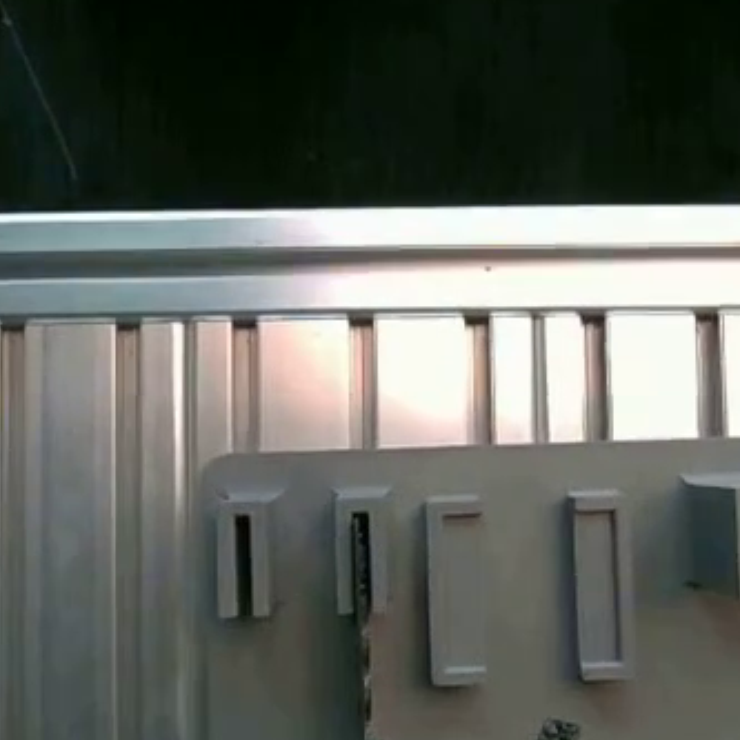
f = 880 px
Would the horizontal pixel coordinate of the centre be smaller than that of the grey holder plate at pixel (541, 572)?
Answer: yes
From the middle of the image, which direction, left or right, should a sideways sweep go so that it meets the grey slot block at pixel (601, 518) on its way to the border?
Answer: right
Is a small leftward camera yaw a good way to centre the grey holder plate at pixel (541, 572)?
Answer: no
